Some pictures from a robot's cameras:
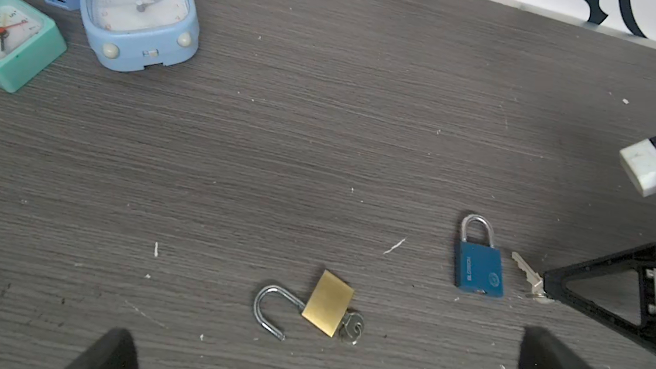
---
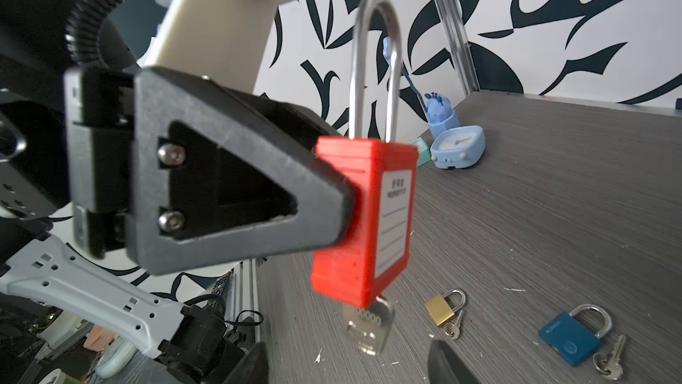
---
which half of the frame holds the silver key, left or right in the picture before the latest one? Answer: Right
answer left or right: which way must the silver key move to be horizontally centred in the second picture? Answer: Left
